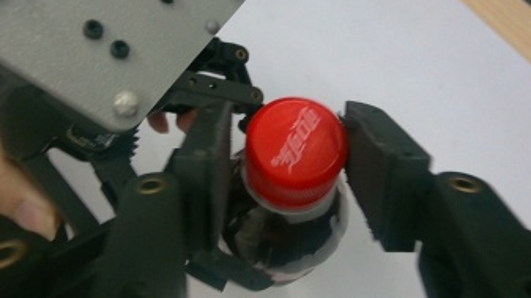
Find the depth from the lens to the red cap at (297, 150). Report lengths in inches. ~4.0 in.
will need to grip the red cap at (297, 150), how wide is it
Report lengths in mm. ~31 mm.
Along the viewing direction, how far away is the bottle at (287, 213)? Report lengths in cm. ~11.5 cm.
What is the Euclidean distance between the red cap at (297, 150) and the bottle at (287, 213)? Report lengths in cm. ~2.7 cm.
